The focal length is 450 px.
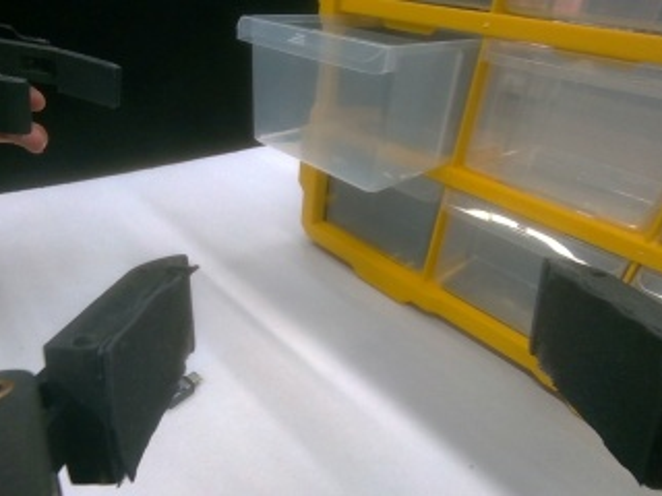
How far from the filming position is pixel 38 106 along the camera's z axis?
0.845 ft

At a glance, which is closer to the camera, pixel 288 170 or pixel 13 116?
pixel 13 116

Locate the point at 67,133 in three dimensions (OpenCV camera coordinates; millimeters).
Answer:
(-298, -130, 498)

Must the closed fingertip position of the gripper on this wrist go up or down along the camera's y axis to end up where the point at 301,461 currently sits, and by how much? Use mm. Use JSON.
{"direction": "down", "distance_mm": 108}

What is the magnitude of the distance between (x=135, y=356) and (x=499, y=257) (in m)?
0.282

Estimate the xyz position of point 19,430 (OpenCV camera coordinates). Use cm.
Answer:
(-3.7, 2.2, 5.3)

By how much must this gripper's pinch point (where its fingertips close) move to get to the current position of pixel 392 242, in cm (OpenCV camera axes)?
(4.4, -1.1, 26.2)

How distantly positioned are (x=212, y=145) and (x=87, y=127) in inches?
6.20

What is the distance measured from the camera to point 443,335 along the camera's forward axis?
1.115 ft

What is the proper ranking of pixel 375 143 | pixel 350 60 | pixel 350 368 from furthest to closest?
pixel 350 368 > pixel 375 143 > pixel 350 60

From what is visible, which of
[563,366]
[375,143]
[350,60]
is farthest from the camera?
[375,143]

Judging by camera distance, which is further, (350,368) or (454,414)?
(350,368)

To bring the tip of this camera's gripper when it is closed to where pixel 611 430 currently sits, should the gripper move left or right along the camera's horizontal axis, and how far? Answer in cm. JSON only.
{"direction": "right", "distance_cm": 3.8}

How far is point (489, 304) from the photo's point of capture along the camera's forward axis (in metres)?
0.326

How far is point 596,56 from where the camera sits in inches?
9.09

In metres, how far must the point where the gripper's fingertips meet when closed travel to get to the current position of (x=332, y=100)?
0.169

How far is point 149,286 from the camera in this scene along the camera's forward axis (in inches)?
3.15

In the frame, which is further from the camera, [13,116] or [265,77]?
[265,77]

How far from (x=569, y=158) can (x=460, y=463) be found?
0.603 ft

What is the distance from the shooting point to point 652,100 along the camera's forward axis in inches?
8.81

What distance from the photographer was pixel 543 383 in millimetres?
309

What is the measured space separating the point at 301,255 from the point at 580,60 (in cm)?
26.0

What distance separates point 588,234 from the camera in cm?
25.7

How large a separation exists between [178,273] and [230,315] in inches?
10.08

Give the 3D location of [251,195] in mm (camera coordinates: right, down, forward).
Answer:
(-91, -60, 509)

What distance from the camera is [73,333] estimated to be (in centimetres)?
6.5

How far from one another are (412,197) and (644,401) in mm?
287
